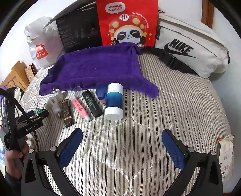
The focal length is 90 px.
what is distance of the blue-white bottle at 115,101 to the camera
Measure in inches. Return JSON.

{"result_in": 7.0}

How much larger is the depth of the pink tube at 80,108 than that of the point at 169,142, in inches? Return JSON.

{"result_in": 4.5}

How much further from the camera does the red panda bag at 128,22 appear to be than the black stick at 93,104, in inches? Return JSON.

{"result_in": 2.2}

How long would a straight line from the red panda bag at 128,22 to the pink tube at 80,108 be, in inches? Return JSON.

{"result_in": 13.5}

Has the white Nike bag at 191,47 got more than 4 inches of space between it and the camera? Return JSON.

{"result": true}

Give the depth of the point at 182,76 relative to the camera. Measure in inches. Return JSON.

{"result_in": 10.2}

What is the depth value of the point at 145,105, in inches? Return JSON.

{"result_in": 8.0}

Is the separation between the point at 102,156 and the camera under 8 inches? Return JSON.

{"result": true}

